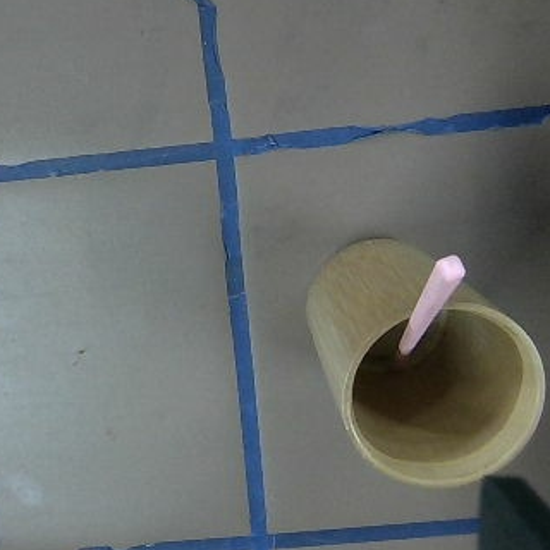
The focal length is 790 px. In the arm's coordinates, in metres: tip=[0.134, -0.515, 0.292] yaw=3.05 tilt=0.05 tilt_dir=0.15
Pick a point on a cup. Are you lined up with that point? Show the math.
Cup: pixel (440, 415)
Going straight down, the gripper lands at: (222, 257)
Offset right in the image ≈ 0.103 m
Offset up in the image ≈ -0.066 m
Image right, in the arm's axes = (cos(yaw), sin(yaw)) = (cos(3.05), sin(3.05)) = (-0.996, 0.091)
Image up, in the arm's axes = (-sin(yaw), cos(yaw)) = (-0.091, -0.996)
Move = offset right × image right + offset up × image up = 0.103 × (-0.996, 0.091) + (-0.066) × (-0.091, -0.996) = (-0.097, 0.075) m
New position = tip + move = (0.134, -0.515) + (-0.097, 0.075) = (0.037, -0.440) m
Distance to move = √((-0.097)² + 0.075²) = 0.123 m
Lined up (within 0.02 m)? 0.123 ≥ 0.02, so no
